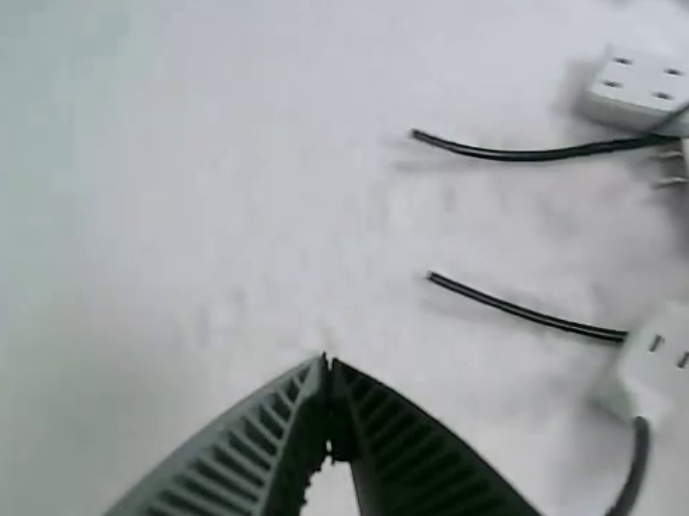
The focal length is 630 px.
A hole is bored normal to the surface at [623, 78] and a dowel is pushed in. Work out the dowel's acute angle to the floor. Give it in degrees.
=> 85
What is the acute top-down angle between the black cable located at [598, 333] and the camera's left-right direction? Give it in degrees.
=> 21
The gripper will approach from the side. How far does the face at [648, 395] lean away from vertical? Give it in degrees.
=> 88
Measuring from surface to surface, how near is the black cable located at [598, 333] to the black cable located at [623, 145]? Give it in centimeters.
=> 5.7
